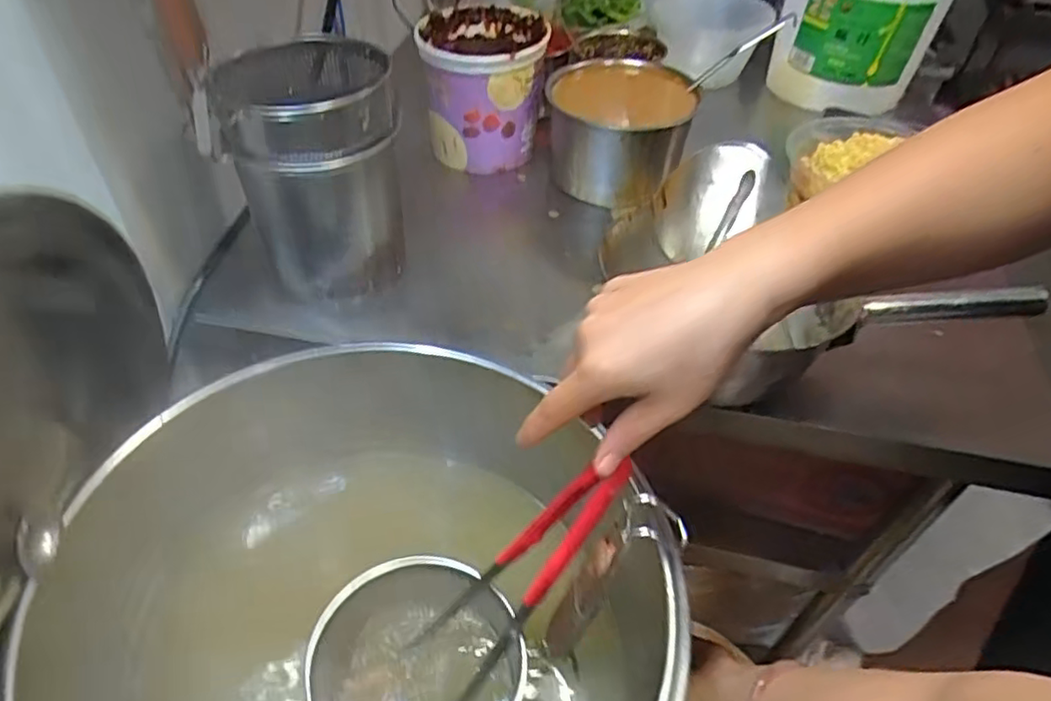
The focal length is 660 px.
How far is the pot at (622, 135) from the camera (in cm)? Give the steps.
Endpoints: (546, 100), (700, 100)
True size ≈ 18.0 cm
Size in pixels = 700 - 546 = 154 px
Depth = focal length * true size / size in pixels = 660 * 18.0 / 154 = 77.1 cm
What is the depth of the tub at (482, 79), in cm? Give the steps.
Endpoints: (481, 3), (481, 175)
True size ≈ 21.0 cm
Size in pixels = 175 - 3 = 172 px
Depth = focal length * true size / size in pixels = 660 * 21.0 / 172 = 80.6 cm
